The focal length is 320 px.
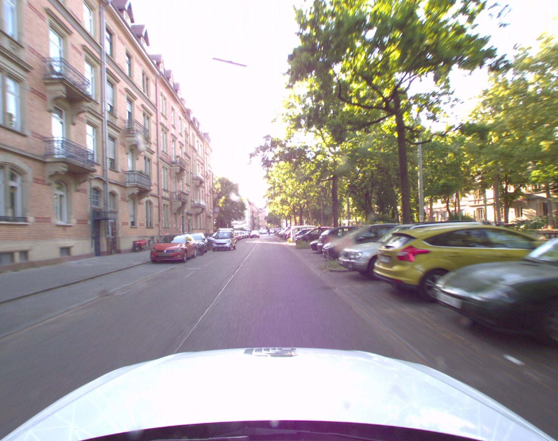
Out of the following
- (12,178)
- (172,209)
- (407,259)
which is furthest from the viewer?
(172,209)

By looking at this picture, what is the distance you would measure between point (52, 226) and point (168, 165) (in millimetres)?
18758

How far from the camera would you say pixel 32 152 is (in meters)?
13.2

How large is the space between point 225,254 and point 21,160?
1185 centimetres

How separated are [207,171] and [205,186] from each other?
12.0 ft

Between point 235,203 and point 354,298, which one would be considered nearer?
point 354,298

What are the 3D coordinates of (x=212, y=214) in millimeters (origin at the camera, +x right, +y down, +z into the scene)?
(-11916, -994, 56014)

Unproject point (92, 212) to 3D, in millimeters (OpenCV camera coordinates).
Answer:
(-10511, -459, 17512)

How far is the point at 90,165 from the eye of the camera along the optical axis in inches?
635

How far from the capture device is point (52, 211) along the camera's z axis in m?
14.2

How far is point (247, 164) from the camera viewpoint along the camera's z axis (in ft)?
80.5

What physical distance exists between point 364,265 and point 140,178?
18.9 m

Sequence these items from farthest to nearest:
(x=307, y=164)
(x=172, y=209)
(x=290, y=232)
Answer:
(x=290, y=232)
(x=172, y=209)
(x=307, y=164)

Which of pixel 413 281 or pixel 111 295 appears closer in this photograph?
pixel 413 281

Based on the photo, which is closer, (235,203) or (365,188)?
(365,188)

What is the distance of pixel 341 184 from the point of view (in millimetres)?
31014

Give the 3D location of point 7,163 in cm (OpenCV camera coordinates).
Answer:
(-1044, -215, 1184)

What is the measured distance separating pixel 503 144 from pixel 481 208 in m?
51.5

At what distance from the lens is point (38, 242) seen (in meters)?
13.2

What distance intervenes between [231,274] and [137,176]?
48.8 feet

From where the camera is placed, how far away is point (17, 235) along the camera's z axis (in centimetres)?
1210

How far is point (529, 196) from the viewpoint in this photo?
45.9 meters

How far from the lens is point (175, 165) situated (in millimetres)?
32945
